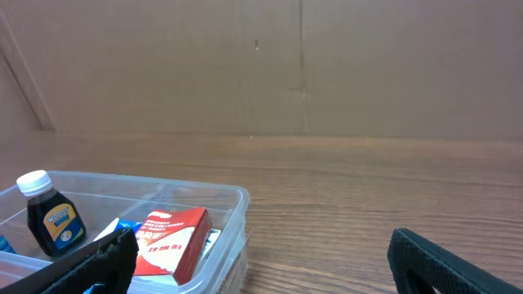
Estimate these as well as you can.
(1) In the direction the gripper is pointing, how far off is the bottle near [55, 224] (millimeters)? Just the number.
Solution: 196
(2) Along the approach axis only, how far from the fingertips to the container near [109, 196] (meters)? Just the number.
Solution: 0.226
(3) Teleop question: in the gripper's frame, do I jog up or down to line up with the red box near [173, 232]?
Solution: down
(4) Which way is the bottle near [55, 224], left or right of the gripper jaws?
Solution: left
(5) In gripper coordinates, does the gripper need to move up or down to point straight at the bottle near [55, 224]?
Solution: down
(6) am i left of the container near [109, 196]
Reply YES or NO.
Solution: NO
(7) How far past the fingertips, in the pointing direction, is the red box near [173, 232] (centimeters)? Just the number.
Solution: 13.7
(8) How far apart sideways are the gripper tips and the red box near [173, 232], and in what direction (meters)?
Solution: left by 0.088
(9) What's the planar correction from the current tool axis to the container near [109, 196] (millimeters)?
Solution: left by 206; down by 142
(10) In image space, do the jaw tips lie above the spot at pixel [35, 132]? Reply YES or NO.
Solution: NO
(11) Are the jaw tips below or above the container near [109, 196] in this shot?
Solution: below
